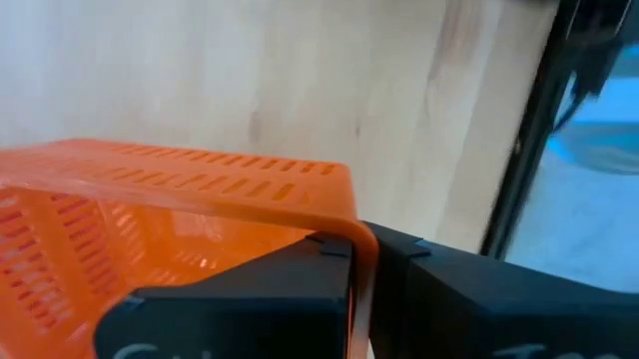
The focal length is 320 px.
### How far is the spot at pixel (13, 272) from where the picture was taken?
Depth: 13.9 cm.

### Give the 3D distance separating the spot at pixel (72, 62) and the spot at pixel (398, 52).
About 25.7 cm.

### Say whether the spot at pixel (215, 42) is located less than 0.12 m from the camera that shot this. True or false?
False

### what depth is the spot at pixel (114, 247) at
It's 17.8 cm away.

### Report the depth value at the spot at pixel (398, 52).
About 27.5 cm.

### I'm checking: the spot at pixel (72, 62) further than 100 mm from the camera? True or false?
True

